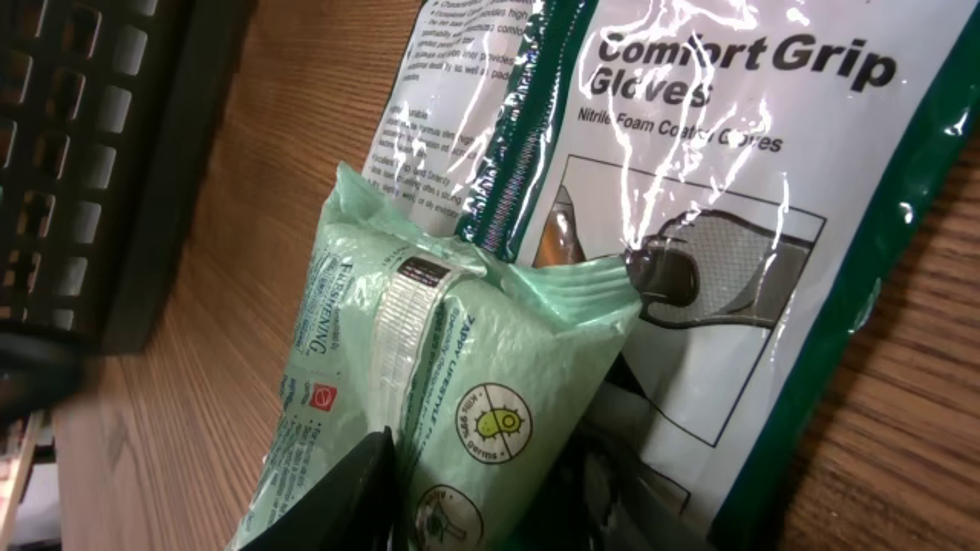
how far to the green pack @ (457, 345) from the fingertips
Around 2.7 centimeters
